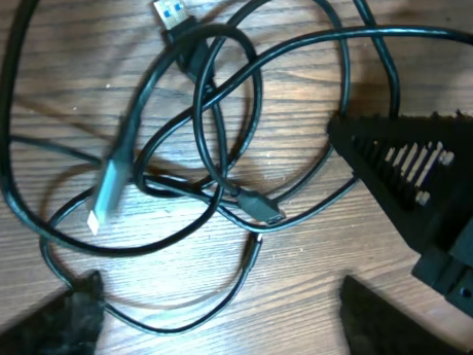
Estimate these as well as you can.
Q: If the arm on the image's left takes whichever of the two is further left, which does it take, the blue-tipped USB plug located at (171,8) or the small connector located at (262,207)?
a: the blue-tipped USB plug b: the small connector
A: a
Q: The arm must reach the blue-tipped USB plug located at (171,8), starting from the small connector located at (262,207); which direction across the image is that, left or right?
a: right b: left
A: b
